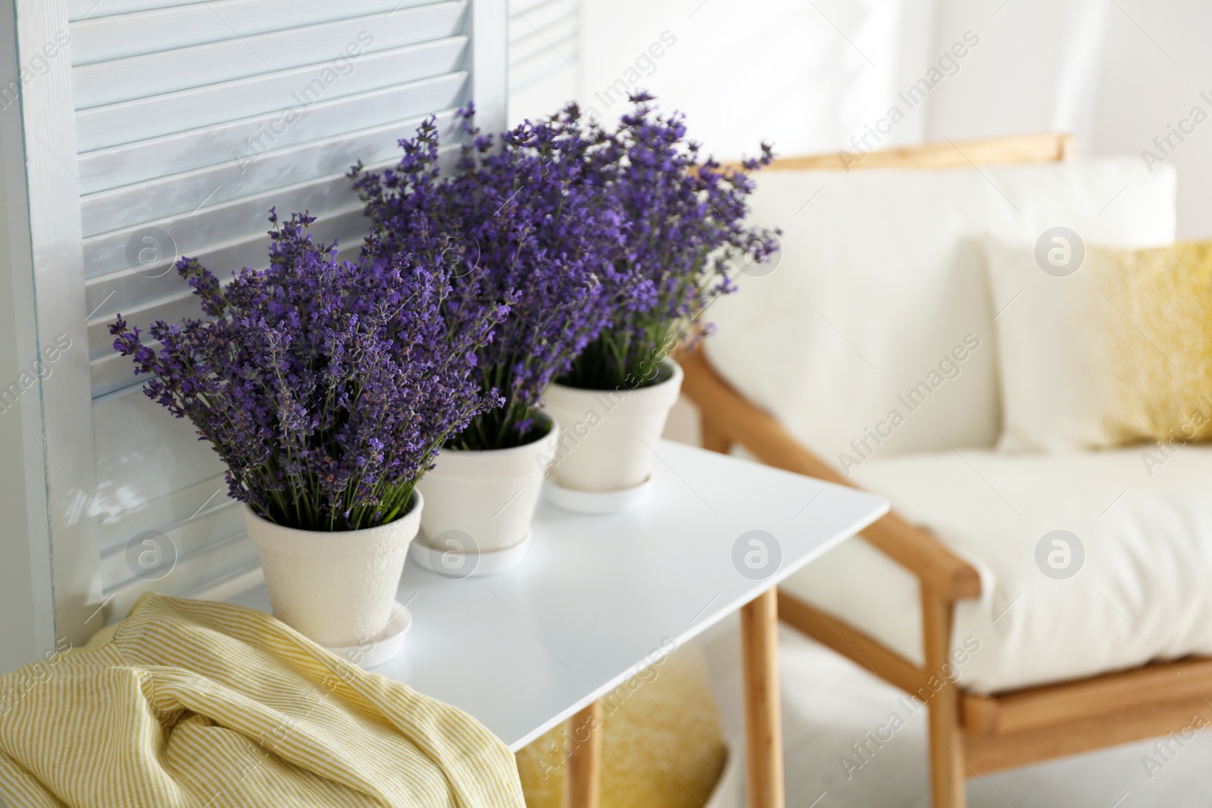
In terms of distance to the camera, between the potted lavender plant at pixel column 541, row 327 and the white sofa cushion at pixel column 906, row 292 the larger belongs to the white sofa cushion.
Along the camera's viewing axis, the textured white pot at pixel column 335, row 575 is 4.1 ft out.
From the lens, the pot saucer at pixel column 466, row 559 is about 4.6 ft away.
